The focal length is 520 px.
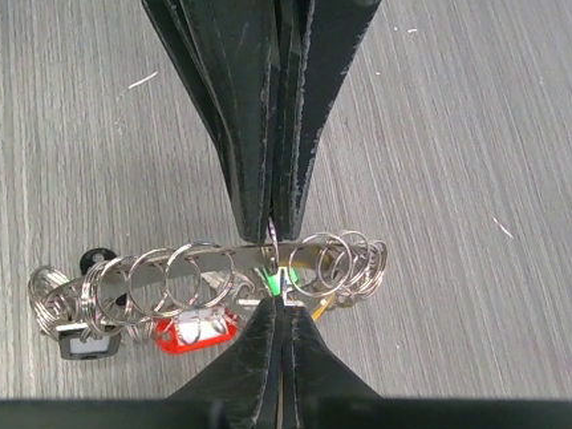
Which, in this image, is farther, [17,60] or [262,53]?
[17,60]

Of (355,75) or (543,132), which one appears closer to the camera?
(355,75)

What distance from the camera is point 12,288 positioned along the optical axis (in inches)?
10.64

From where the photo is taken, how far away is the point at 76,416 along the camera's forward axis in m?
0.033

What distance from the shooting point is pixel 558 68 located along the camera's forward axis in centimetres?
51.6

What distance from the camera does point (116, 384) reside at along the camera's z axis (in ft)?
0.888

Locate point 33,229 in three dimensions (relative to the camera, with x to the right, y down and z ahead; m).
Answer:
(-0.138, 0.008, 0.285)

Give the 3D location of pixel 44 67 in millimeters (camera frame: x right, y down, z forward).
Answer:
(-147, -89, 322)

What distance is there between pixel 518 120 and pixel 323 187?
218 millimetres

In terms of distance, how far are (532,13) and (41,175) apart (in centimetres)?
48.7

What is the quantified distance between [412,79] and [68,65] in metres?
0.262

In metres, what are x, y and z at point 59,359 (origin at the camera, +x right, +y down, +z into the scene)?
(-0.118, 0.075, 0.265)

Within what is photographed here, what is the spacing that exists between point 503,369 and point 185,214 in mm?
249

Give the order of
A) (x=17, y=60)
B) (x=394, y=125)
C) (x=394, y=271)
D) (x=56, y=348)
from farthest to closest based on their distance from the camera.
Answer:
1. (x=394, y=125)
2. (x=394, y=271)
3. (x=17, y=60)
4. (x=56, y=348)

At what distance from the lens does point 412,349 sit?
34.3 centimetres

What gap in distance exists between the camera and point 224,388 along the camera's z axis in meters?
0.084

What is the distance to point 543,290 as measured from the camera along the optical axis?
40.6cm

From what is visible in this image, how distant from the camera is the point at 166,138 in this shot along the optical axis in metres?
0.334

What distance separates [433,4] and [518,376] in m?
0.327

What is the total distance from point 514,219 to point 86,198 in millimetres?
324

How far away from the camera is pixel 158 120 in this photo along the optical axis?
1.106 feet

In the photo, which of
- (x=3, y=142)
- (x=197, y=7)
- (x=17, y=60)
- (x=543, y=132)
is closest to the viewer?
(x=197, y=7)

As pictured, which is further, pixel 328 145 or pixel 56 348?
pixel 328 145
